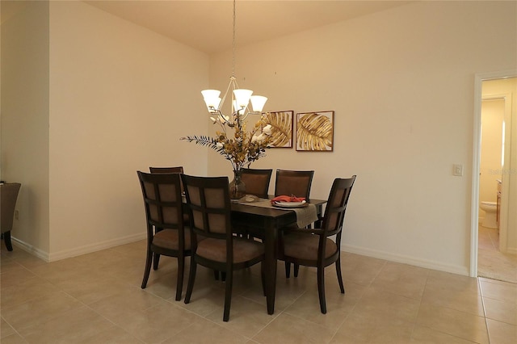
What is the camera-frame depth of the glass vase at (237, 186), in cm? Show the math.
Edge pixels: (237, 170), (237, 199)
True size across the view ≈ 27.9 cm
Apparent size = 199 − 170 = 29 px
Focal length ≈ 290 px
Distance from the camera = focal length × true size / apparent size = 290 × 27.9 / 29 = 279.0 cm
